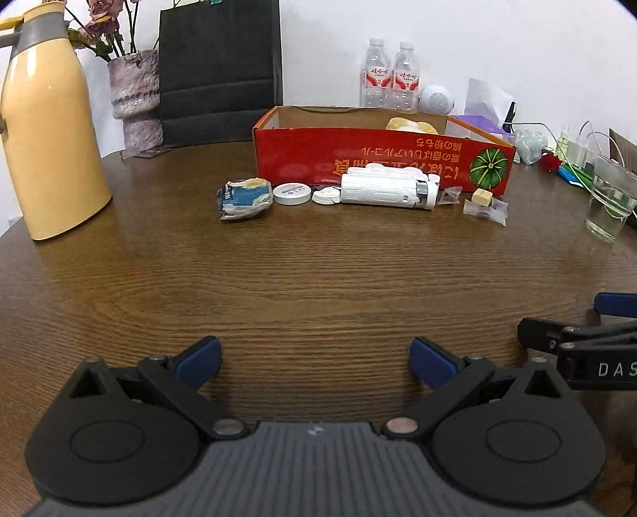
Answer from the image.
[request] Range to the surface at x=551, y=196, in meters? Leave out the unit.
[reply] 0.367
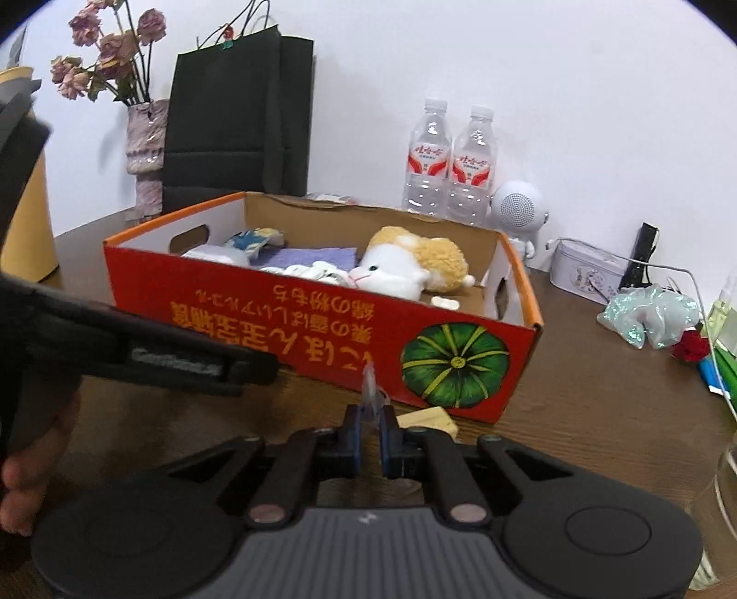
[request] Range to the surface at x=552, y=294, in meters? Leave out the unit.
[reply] 0.400
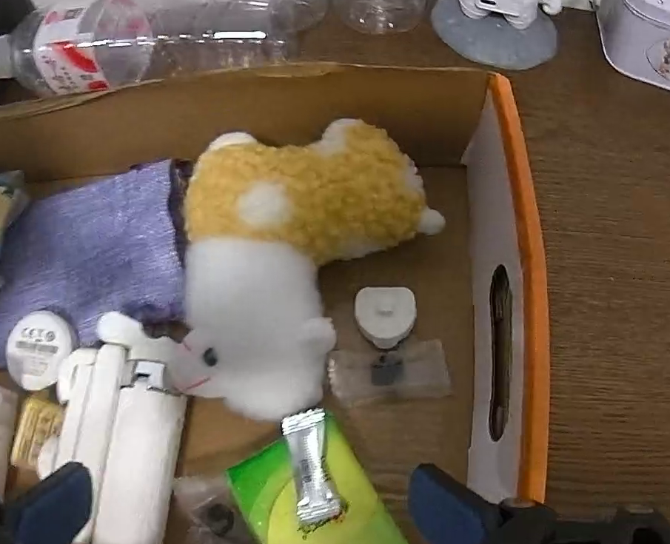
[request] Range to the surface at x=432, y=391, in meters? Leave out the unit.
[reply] 0.226
